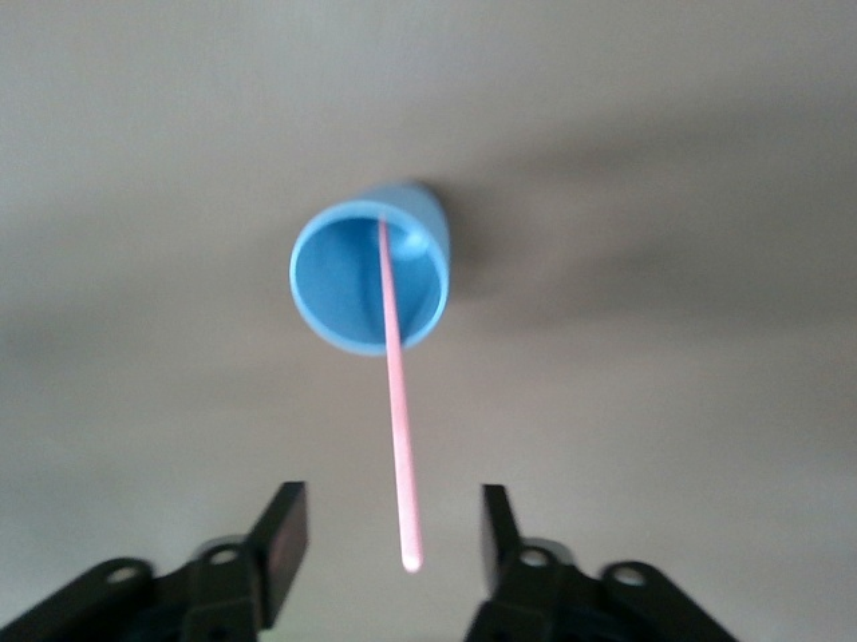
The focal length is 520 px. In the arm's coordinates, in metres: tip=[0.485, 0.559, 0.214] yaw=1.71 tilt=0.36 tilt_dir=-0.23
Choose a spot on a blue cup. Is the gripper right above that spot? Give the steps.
Blue cup: at (335, 273)
Where the gripper would land: (455, 273)
Offset right in the image ≈ -0.063 m
Offset up in the image ≈ 0.022 m
Image right, in the arm's axes = (cos(yaw), sin(yaw)) = (cos(1.71), sin(1.71)) = (-0.139, 0.990)
Image up, in the arm's axes = (-sin(yaw), cos(yaw)) = (-0.990, -0.139)
Move = offset right × image right + offset up × image up = -0.063 × (-0.139, 0.990) + 0.022 × (-0.990, -0.139) = (-0.013, -0.065) m
New position = tip + move = (0.485, 0.559) + (-0.013, -0.065) = (0.472, 0.494) m
Length of the move = √((-0.013)² + (-0.065)²) = 0.066 m
Lined up (within 0.02 m)? 0.066 ≥ 0.02, so no
